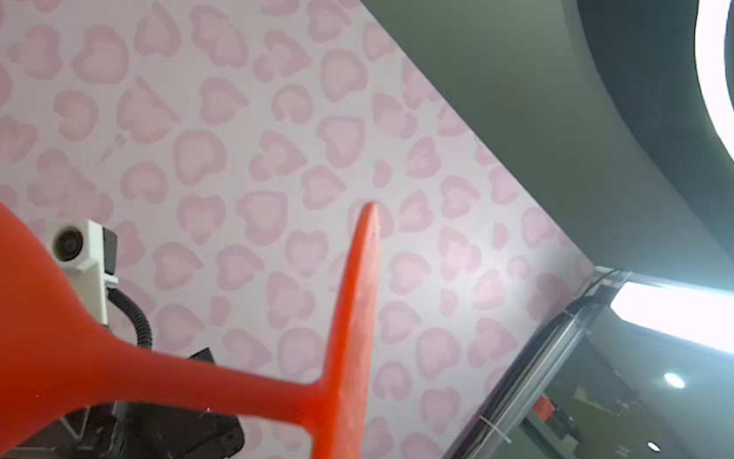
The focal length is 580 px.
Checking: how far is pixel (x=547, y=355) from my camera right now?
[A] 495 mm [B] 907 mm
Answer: B
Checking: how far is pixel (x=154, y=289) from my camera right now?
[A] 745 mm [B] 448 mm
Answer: A
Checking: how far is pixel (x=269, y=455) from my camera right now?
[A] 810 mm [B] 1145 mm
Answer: A
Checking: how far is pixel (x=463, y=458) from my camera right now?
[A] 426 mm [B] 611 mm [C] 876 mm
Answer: C
